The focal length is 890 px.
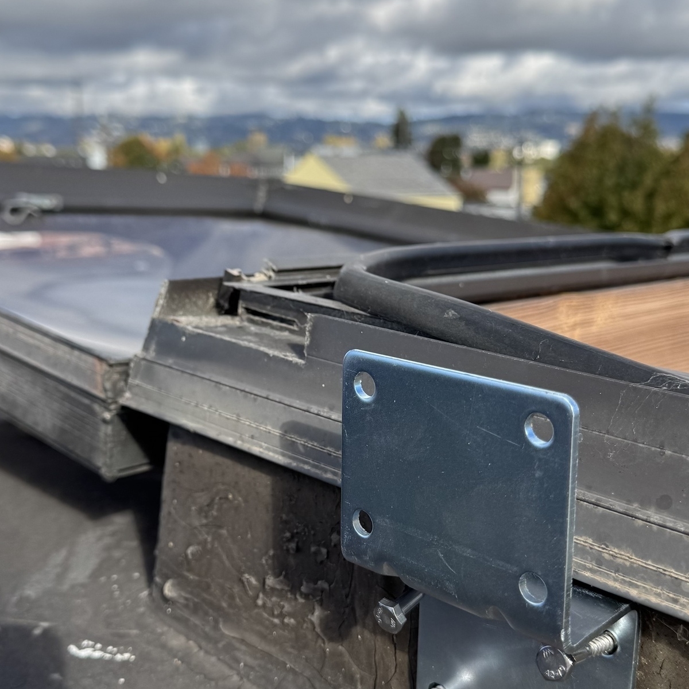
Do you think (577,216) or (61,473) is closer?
(61,473)

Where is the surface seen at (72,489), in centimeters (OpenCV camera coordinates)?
(-73, 39, 239)

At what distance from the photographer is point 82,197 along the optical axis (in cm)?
408

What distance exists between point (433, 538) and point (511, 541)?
4.1 inches

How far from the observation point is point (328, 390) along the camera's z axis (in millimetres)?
1335

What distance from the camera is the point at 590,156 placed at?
23873mm

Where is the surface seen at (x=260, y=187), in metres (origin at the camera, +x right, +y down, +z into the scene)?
(-0.42, -0.77, 4.39)

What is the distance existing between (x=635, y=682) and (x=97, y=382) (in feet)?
3.48

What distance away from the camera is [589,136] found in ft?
81.6

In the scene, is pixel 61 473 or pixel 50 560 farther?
pixel 61 473

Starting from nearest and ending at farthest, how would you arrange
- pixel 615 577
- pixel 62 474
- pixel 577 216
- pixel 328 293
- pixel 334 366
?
pixel 615 577 < pixel 334 366 < pixel 328 293 < pixel 62 474 < pixel 577 216

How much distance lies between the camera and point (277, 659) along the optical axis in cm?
154

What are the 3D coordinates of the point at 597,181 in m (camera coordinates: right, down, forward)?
(6.55, -4.22, 23.17)

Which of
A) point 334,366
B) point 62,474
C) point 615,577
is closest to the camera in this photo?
point 615,577

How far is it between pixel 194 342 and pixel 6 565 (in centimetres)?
78

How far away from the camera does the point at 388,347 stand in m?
1.29

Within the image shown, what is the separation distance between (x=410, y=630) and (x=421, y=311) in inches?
18.3

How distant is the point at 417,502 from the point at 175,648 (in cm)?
86

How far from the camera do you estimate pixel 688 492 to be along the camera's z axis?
3.16ft

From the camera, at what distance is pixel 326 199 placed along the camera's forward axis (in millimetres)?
3806

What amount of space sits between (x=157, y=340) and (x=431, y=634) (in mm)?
738

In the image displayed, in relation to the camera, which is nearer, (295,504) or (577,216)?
(295,504)

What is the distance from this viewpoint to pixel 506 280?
6.09 ft
